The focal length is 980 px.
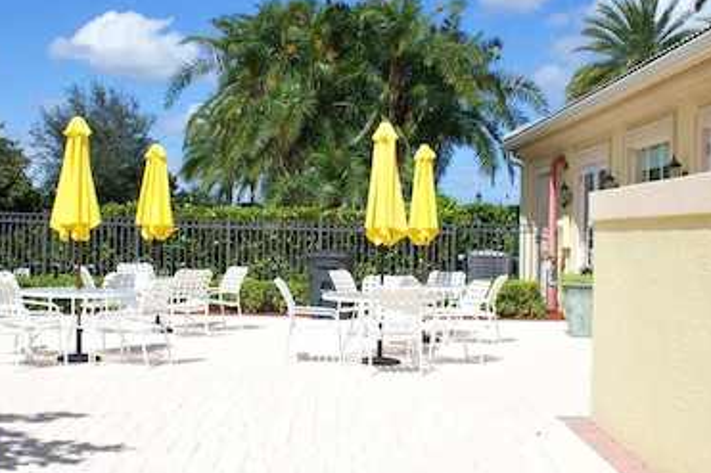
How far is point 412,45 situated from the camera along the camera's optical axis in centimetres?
2438

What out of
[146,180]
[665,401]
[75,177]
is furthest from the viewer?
[146,180]

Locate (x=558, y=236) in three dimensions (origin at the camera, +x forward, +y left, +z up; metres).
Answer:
(17.90, -3.63, 0.01)

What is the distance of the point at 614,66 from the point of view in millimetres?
30138

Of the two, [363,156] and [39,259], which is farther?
[363,156]

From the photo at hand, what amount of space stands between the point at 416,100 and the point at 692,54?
15.8 m

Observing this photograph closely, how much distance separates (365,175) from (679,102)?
11887 millimetres

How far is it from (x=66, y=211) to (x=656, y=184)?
786 cm

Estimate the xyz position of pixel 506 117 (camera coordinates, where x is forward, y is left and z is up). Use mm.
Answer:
(25904, -3966, 3132)

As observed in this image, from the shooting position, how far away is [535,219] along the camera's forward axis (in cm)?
1983

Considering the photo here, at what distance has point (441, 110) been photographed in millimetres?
25902

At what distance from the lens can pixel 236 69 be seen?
84.1 feet

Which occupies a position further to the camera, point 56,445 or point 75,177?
point 75,177

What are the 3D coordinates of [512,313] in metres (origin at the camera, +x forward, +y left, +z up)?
(17.56, -2.75, -1.34)

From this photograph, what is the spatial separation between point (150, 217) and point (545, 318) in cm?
736

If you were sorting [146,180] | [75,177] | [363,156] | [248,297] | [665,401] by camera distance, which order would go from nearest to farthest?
[665,401] → [75,177] → [146,180] → [248,297] → [363,156]

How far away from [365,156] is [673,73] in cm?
1366

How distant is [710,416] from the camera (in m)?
5.14

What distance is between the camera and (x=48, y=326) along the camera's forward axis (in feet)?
33.7

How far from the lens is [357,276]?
744 inches

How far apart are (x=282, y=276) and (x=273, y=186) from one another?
4900 mm

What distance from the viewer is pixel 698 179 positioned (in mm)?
5265
